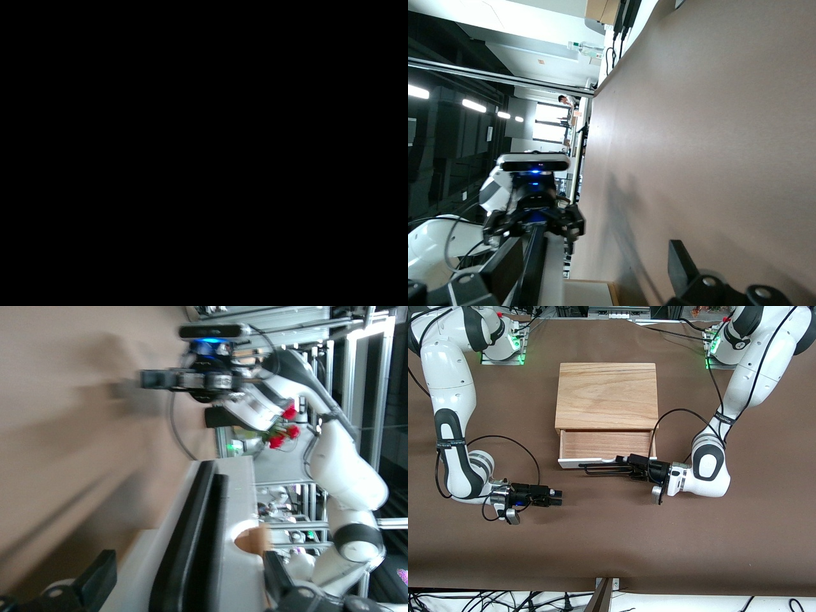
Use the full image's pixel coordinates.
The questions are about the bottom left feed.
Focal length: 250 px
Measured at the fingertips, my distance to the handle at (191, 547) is 6 millimeters.
